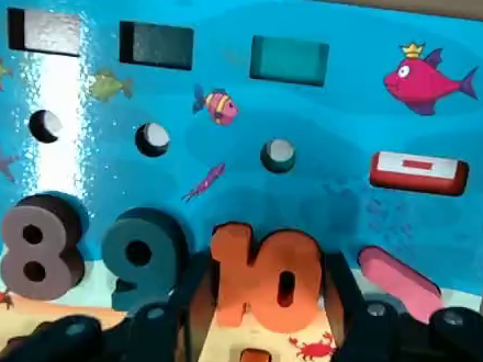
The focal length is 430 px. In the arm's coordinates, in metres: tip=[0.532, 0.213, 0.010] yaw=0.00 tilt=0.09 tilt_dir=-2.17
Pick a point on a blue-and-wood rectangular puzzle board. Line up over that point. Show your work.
Blue-and-wood rectangular puzzle board: pixel (231, 71)
Where the gripper would land: (273, 269)
Gap right in the image ≈ -0.012 m
Gap up in the image ≈ 0.072 m
Image right, in the arm's axes = (cos(yaw), sin(yaw)) = (cos(0.00), sin(0.00)) = (1.000, 0.000)
Image up, in the arm's axes = (-sin(yaw), cos(yaw)) = (0.000, 1.000)
Move = gap right × image right + gap up × image up = -0.012 × (1.000, 0.000) + 0.072 × (0.000, 1.000) = (-0.012, 0.072) m
Target = tip + move = (0.532, 0.213) + (-0.012, 0.072) = (0.520, 0.285) m
Distance to move = √((-0.012)² + 0.072²) = 0.073 m
Lined up to begin with (within 0.02 m)? 0.073 ≥ 0.02, so no
